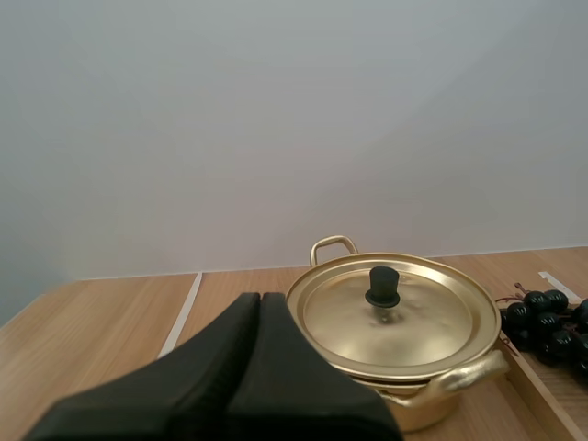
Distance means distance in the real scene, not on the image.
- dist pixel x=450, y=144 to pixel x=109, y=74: 41.5 centimeters
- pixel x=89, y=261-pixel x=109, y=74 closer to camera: pixel x=109, y=74
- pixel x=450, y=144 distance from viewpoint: 44.5 centimeters
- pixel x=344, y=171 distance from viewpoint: 45.8 centimeters
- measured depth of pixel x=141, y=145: 44.1 centimeters
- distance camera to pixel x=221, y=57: 40.1 centimeters
